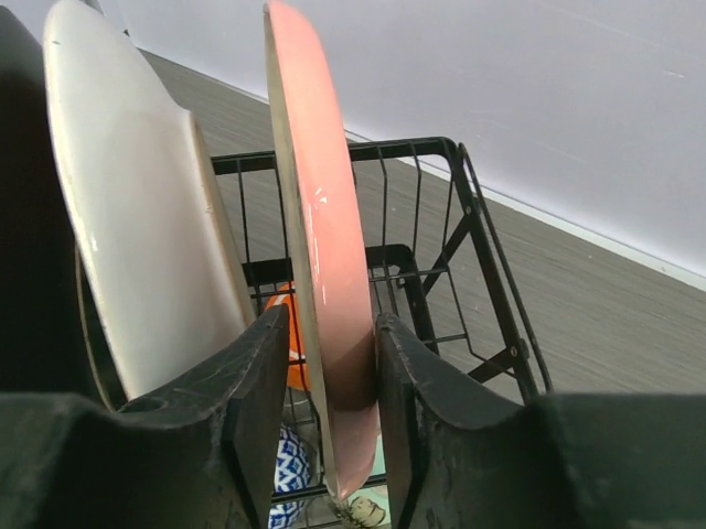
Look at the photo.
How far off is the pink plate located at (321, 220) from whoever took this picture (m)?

0.121m from the camera.

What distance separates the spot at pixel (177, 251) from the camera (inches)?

Close to 5.1in.

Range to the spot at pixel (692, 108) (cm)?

The depth is 43.4cm.

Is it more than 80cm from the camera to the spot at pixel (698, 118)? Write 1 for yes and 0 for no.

0

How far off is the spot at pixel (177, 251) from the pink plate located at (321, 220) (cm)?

Estimated: 4.2cm.

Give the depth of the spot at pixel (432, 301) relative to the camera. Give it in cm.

That's 54.4cm.

